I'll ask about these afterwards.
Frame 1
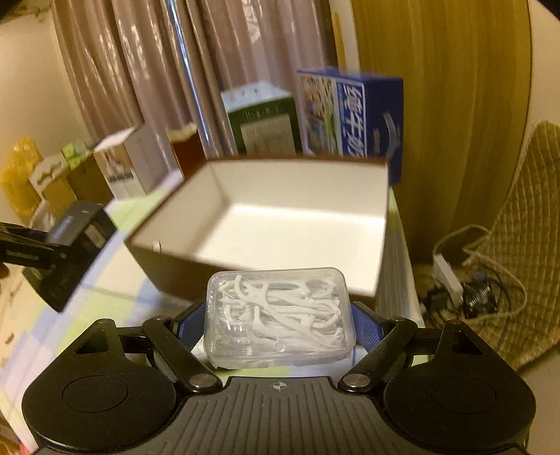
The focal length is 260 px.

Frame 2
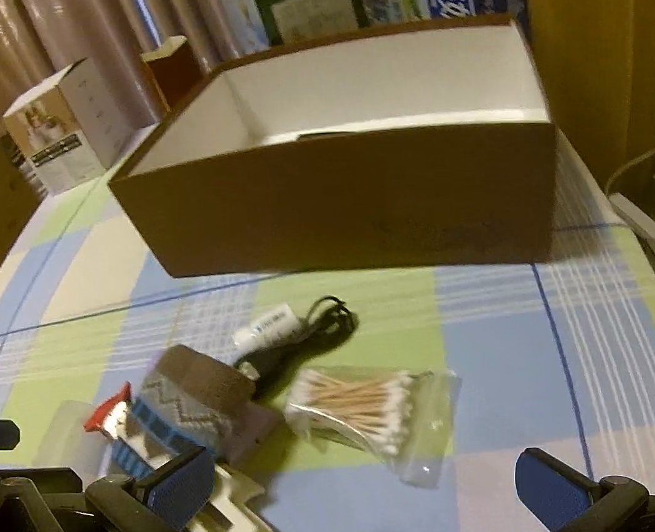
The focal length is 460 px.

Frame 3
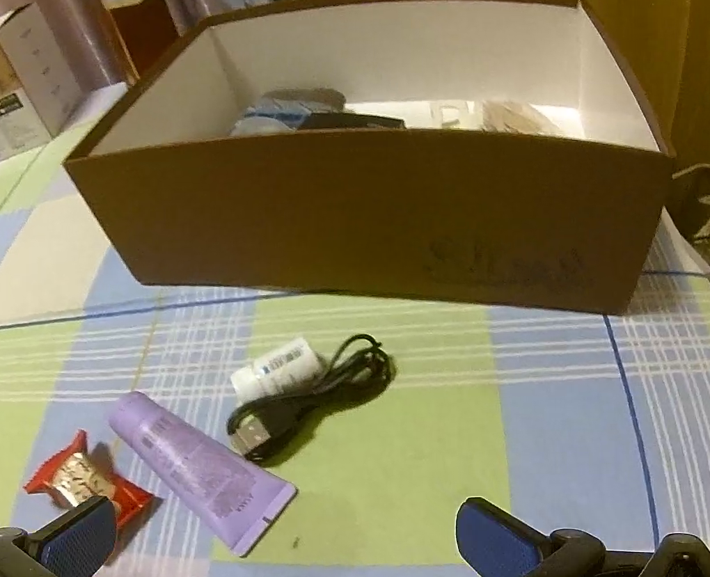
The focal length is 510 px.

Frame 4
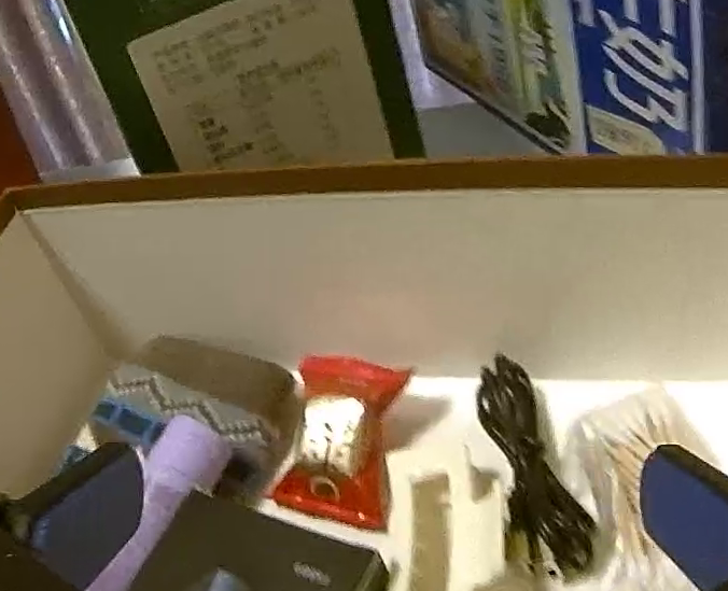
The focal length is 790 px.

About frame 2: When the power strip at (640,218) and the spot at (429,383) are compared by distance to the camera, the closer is the spot at (429,383).
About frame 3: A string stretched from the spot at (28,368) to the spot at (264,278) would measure 0.197 m.
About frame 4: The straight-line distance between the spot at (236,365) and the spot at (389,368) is 0.072 m.
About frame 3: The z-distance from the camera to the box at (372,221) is 0.281 m.
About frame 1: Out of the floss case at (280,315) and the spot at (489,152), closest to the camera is the floss case at (280,315).
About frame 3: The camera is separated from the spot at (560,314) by 0.299 m.
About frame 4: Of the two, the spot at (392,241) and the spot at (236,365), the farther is the spot at (236,365).
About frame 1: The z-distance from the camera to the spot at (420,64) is 0.423 m.
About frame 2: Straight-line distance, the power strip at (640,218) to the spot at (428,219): 0.527 m.
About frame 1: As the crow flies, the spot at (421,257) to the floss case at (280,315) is 0.818 m.
